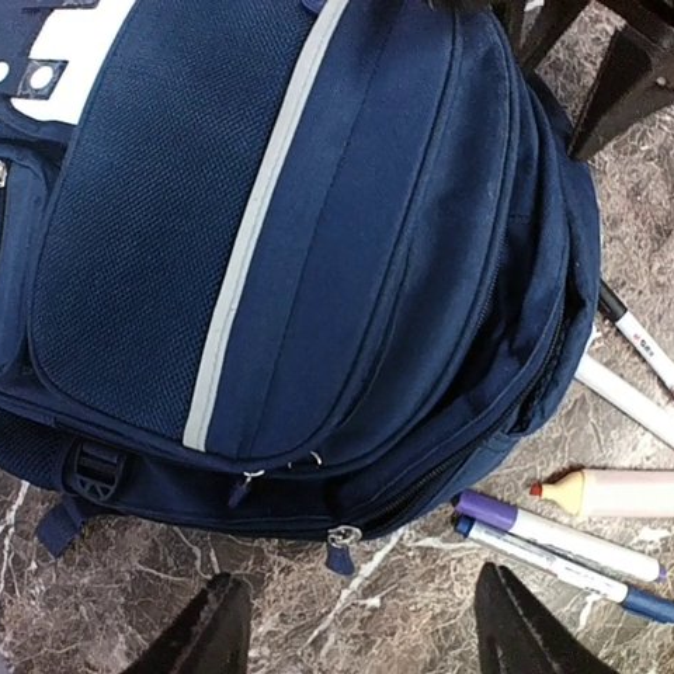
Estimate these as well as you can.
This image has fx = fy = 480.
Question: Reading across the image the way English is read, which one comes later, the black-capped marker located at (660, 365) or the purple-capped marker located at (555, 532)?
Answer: The black-capped marker.

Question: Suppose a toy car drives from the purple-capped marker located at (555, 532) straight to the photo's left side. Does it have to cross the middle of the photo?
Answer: Yes.

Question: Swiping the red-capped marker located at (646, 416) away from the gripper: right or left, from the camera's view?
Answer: Right.

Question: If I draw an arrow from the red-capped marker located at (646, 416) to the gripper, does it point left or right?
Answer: Left.

